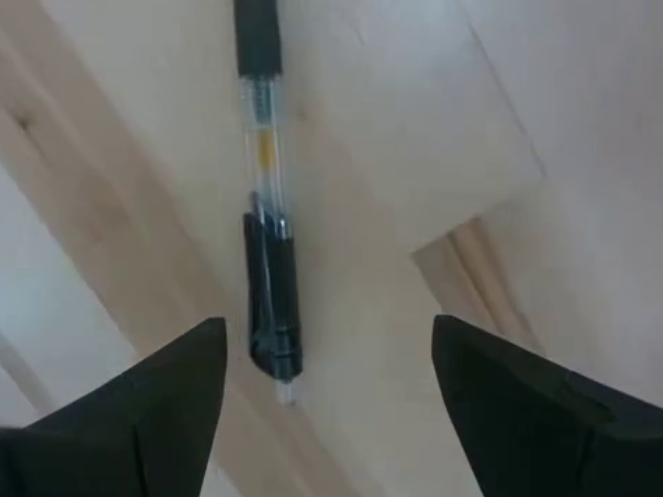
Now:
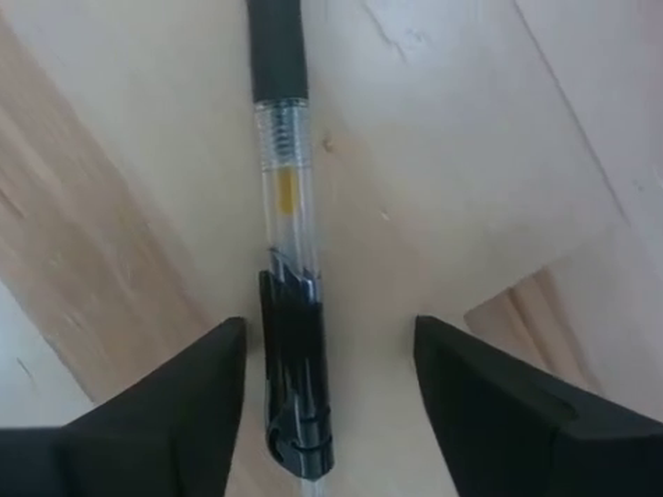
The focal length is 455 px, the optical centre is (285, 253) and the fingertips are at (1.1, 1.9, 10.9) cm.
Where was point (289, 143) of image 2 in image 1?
[266, 109]
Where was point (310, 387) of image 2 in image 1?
[283, 307]
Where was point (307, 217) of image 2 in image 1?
[281, 169]
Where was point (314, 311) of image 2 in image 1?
[287, 244]
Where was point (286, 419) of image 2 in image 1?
[265, 332]
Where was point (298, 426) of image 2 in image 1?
[273, 337]
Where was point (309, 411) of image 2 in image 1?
[282, 325]
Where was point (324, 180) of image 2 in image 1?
[296, 141]
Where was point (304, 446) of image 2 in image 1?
[278, 353]
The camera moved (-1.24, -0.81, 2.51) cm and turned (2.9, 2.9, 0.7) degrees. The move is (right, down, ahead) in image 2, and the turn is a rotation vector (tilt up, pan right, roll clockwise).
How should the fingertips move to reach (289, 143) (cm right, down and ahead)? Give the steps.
Same point in image 1: (266, 109)
Lens distortion: small
With the camera's turn undone = (266, 109) rotated by (-2.9, -2.9, -0.7) degrees = (242, 134)
Disparity in x = 242 - 289 = -47 px
Pixels from centre = 242 - 285 = -43 px
Depth = (focal length · move right - pixels from centre · move ahead) / disparity = (455 · (-1.24) - (-43) · 2.51) / (-47) = (-564.2 - (-107.93)) / (-47) = -456.27 / (-47) = 9.7 cm
Right of the camera = (x - centre x) · depth / focal length = (289 - 285) · 9.7 / 455 = 0.1 cm
Down from the camera = (y - centre y) · depth / focal length = (143 - 253) · 9.7 / 455 = -2.3 cm
Offset = (right, down, depth) - fingertips = (0.1, -2.3, 9.7) - (1.1, 1.9, 10.9) = (-1.0, -4.2, -1.2) cm
Is that point where the fingertips would close? no
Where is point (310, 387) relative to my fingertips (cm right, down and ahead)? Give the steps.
Same point in image 1: (283, 307)
Lens distortion: small
With the camera's turn undone = (283, 307) rotated by (-2.9, -2.9, -0.7) degrees = (261, 331)
Disparity in y = 331 - 387 = -56 px
Pixels from centre = 331 - 253 = 78 px
Depth = (focal length · move down - pixels from centre · move ahead) / disparity = (455 · (-0.81) - 78 · 2.51) / (-56) = (-368.55 - 195.78) / (-56) = -564.33 / (-56) = 10.1 cm
Right of the camera = (x - centre x) · depth / focal length = (310 - 285) · 10.1 / 455 = 0.6 cm
Down from the camera = (y - centre y) · depth / focal length = (387 - 253) · 10.1 / 455 = 3.0 cm
Offset = (right, down, depth) - fingertips = (0.6, 3.0, 10.1) - (1.1, 1.9, 10.9) = (-0.5, 1.1, -0.8) cm
Is that point where the fingertips would close? yes
